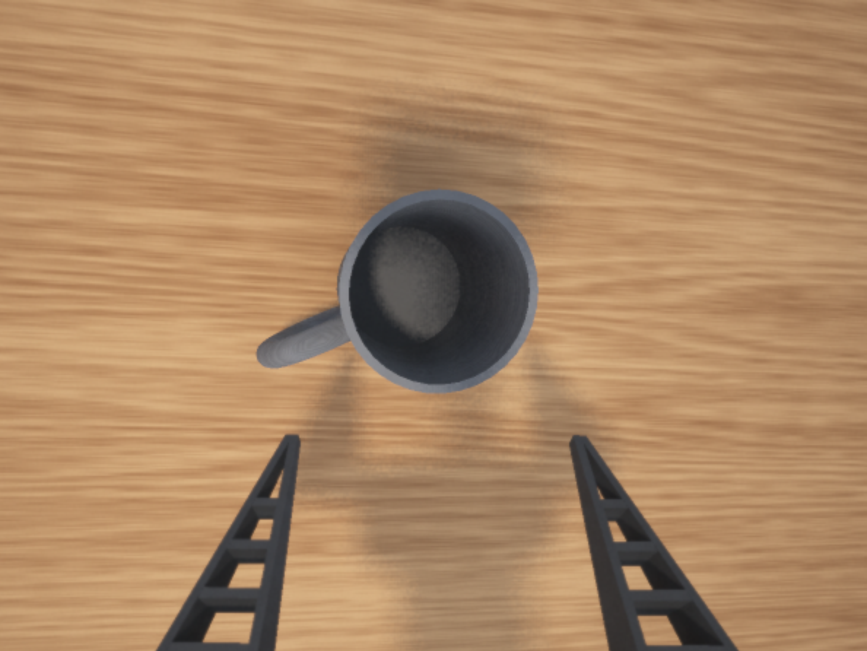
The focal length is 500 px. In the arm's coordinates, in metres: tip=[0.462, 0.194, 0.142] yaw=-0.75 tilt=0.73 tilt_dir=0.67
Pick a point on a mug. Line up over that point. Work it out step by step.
Mug: pixel (425, 295)
Where the gripper would land if it went straight down: (382, 354)
Error right in the image: about 0.022 m
Error up in the image: about 0.030 m
Image right, in the arm's axes = (cos(yaw), sin(yaw)) = (cos(-0.75), sin(-0.75)) = (0.732, -0.682)
Image up, in the arm's axes = (-sin(yaw), cos(yaw)) = (0.682, 0.732)
Move = error right * image right + error up * image up = 0.022 * (0.732, -0.682) + 0.030 * (0.682, 0.732) = (0.037, 0.007) m
Target = tip + move = (0.462, 0.194) + (0.037, 0.007) = (0.499, 0.201) m
Distance to move = sqrt(0.037^2 + 0.007^2) = 0.038 m
Lined up already (within 0.02 m)? 0.038 >= 0.02, so no
